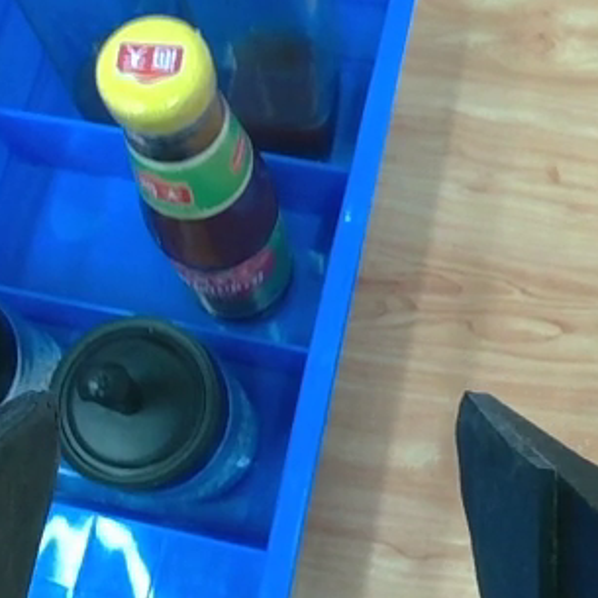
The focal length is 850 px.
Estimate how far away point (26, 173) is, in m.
0.439
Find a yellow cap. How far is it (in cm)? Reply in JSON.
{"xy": [153, 71], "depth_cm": 23.6}
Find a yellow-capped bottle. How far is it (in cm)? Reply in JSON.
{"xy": [200, 171], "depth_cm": 27.1}
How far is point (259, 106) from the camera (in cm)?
37.3
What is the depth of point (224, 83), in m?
0.358
